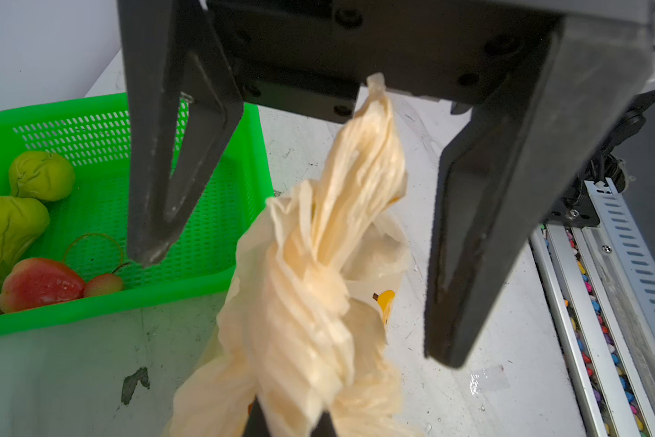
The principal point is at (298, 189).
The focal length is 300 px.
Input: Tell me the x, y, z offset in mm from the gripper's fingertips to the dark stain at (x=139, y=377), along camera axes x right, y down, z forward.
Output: (-155, 129, 216)
